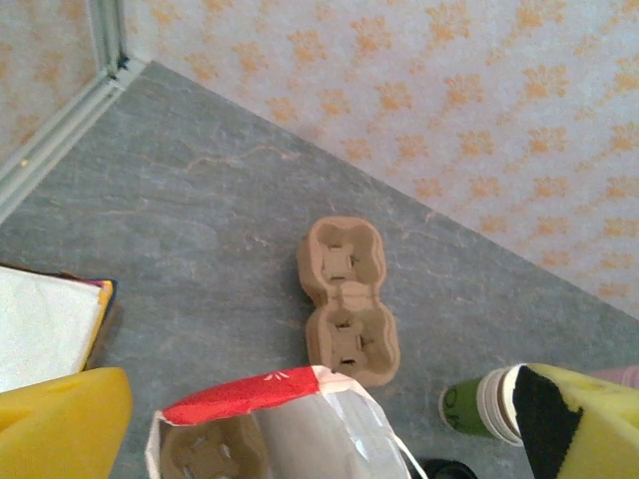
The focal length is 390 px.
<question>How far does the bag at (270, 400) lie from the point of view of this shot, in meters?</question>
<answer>around 0.253m</answer>
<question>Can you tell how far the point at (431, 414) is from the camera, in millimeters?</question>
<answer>around 557mm</answer>
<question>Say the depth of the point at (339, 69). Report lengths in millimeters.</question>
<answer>around 558mm</answer>
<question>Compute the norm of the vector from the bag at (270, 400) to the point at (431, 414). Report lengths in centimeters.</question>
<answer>around 39.0cm</answer>
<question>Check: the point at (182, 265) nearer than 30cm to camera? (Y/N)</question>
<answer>N</answer>
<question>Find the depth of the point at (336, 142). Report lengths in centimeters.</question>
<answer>around 67.0cm</answer>
